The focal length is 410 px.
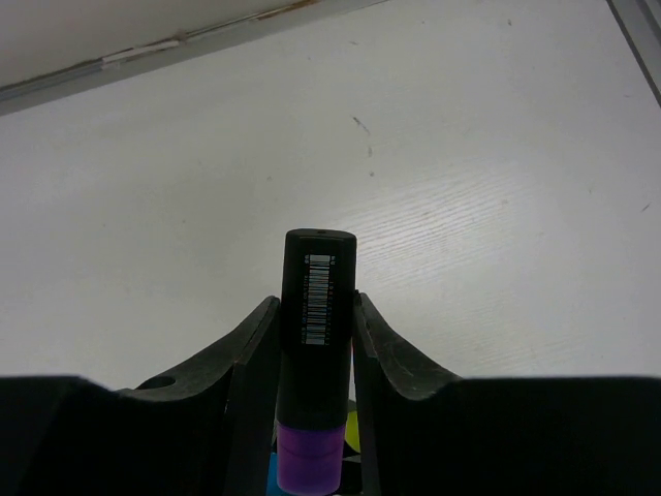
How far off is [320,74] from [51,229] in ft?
0.953

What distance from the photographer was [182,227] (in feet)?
1.200

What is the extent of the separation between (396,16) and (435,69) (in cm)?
7.0

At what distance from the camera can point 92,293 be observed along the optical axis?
35.8 cm

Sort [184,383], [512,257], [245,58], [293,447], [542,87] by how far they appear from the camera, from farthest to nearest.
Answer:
[245,58], [542,87], [512,257], [293,447], [184,383]

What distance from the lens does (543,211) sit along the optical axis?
34.7cm

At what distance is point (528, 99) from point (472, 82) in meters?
0.053

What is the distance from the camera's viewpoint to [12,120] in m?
0.402

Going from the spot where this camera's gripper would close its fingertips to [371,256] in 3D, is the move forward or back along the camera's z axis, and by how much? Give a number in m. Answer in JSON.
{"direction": "forward", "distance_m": 0.200}

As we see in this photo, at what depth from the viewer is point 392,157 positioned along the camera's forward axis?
0.366 metres

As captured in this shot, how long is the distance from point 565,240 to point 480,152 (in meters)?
0.104

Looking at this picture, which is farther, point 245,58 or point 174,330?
point 245,58

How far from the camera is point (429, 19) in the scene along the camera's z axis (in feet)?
1.288

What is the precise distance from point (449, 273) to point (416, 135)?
12.8 cm

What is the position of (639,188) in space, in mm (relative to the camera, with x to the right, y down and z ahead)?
(263, -53, 346)

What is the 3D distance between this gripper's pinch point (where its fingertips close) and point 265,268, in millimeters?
210

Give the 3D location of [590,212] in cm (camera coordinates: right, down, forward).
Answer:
(22.0, -3.3, 34.5)

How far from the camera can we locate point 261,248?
0.357m

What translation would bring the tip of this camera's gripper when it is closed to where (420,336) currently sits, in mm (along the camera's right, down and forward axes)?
(77, 50, 184)

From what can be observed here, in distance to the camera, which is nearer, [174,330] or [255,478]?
[255,478]

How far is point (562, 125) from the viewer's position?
1.187 feet

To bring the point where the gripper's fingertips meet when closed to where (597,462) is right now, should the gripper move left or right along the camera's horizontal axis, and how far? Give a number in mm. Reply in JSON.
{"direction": "right", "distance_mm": 24}

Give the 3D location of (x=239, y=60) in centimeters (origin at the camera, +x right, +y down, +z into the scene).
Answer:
(-9.2, -18.7, 39.7)

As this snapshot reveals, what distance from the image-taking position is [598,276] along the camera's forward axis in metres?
0.333

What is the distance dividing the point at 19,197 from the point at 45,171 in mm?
35

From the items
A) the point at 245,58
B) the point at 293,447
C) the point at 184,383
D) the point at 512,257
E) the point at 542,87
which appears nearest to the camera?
the point at 184,383

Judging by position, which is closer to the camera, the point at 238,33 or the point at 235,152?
the point at 235,152
